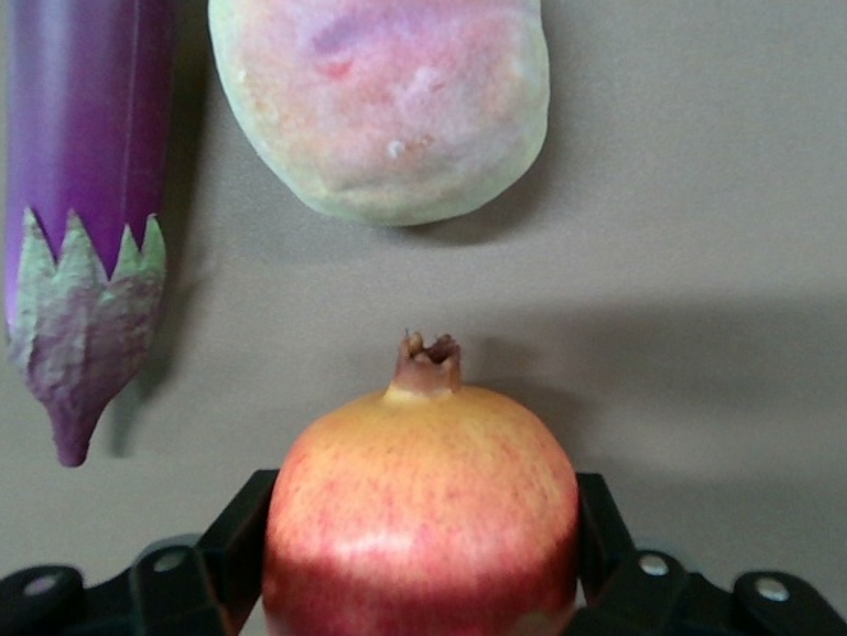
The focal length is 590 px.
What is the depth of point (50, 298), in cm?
15.5
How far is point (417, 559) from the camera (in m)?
0.109
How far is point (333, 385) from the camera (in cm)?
18.2
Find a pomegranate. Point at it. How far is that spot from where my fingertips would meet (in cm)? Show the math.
Where the fingertips would meet: pixel (433, 493), depth ≈ 16.4 cm
Pomegranate: pixel (423, 511), depth ≈ 11.2 cm
Forward = object depth - fingertip depth = 11.2 - 16.4 = -5.2 cm
Right of the fingertips ≈ 0.1 cm
Down from the fingertips ≈ -1.5 cm
Distance = sqrt(forward^2 + right^2 + down^2) = sqrt((-5.2)^2 + 0.1^2 + (-1.5)^2) = 5.4 cm
